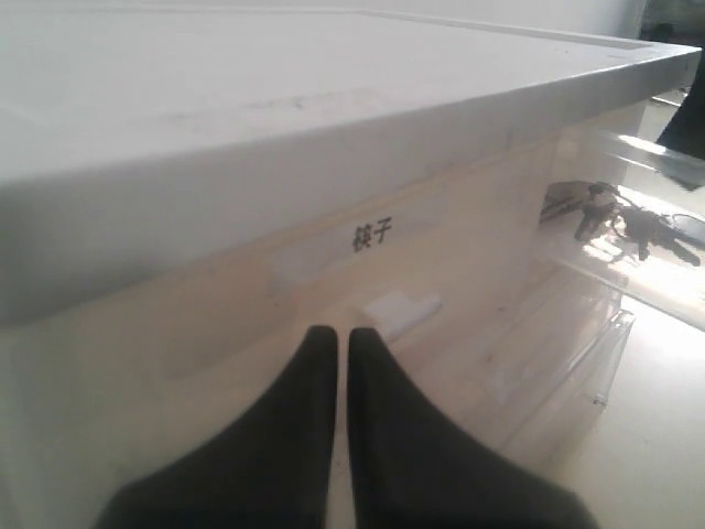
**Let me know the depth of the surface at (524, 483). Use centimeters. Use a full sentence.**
The estimated depth of the surface at (524, 483) from the camera is 5.6 centimetres.

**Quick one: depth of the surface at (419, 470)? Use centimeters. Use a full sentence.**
Measured from the camera, the surface at (419, 470) is 6.0 centimetres away.

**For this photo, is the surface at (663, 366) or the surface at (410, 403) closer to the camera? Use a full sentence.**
Of the two, the surface at (663, 366) and the surface at (410, 403), the one nearest the camera is the surface at (410, 403).

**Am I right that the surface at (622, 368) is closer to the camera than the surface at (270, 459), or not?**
No

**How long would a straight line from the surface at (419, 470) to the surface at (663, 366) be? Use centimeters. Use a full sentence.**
In the real scene, the surface at (419, 470) and the surface at (663, 366) are separated by 42.7 centimetres, point to point.

